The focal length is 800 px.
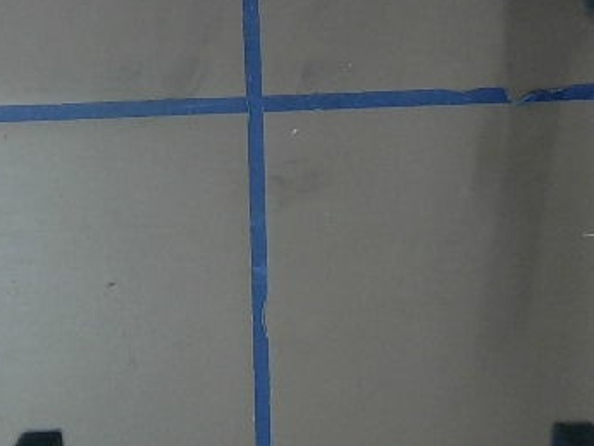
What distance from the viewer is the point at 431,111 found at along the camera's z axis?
490mm

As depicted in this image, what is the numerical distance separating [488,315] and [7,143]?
1.054 ft

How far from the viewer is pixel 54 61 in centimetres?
46.6

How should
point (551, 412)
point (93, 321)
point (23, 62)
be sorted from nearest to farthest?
point (23, 62)
point (93, 321)
point (551, 412)

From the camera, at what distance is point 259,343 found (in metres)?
0.52

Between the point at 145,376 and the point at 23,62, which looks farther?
the point at 145,376

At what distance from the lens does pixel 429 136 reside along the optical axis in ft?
1.62

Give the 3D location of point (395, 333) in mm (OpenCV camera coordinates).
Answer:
(63, 70, 524)

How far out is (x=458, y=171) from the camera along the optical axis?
50.1 centimetres

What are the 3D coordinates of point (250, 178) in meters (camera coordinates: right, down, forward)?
(-0.029, -0.028, 0.492)

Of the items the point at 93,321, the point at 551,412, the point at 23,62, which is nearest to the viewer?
the point at 23,62

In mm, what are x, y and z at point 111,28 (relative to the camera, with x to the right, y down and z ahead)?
(-111, -116, 464)

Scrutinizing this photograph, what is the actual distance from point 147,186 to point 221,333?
10.6 centimetres

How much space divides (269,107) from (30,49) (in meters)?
0.15

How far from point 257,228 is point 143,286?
0.08 m

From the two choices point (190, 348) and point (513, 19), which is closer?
point (513, 19)

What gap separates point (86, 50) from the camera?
46.6 cm

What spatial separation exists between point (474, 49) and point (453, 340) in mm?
186

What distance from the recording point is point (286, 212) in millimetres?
499

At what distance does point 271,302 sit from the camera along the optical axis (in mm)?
513

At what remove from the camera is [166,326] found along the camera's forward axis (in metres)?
0.51

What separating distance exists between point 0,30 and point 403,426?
0.36 m

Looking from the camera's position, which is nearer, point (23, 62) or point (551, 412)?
point (23, 62)
